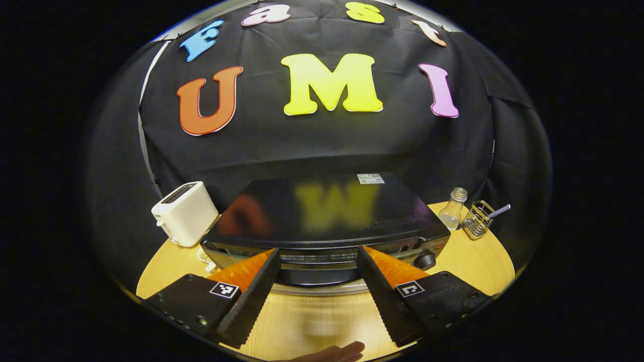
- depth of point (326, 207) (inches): 8.4
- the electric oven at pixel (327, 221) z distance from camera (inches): 7.3
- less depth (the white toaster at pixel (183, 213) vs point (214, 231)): point (214, 231)
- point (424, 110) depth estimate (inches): 17.6
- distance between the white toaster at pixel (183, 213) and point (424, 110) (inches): 34.8
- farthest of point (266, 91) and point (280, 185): point (266, 91)
